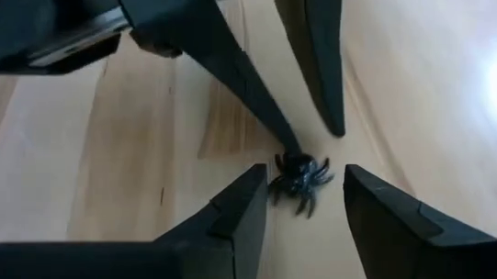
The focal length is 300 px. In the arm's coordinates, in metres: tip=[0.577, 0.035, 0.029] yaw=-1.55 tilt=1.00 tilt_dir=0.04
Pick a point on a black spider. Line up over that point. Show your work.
Black spider: at (302, 177)
Where the gripper would land: (309, 207)
Offset right in the image ≈ -0.003 m
Offset up in the image ≈ 0.013 m
Image right, in the arm's axes = (cos(yaw), sin(yaw)) = (cos(-1.55), sin(-1.55)) = (0.021, -1.000)
Image up, in the arm's axes = (-sin(yaw), cos(yaw)) = (1.000, 0.021)
Move = offset right × image right + offset up × image up = -0.003 × (0.021, -1.000) + 0.013 × (1.000, 0.021) = (0.013, 0.003) m
New position = tip + move = (0.577, 0.035) + (0.013, 0.003) = (0.590, 0.038) m
Distance to move = √(0.013² + 0.003²) = 0.013 m
Lined up before moving (within 0.02 m)? 0.013 < 0.02, so yes
